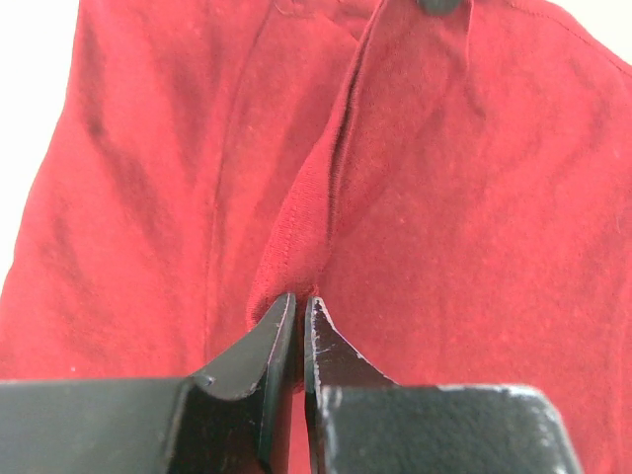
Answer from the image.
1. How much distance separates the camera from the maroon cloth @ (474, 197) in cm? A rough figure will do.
~21 cm
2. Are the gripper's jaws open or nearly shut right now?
Nearly shut
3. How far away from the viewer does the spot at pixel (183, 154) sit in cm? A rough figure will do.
~20 cm
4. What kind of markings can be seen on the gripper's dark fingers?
Pale scuffs and specks
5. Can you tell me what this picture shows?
A dark two-fingered gripper is at a fold of a red piece of fabric with visible seams, lying on a white surface.
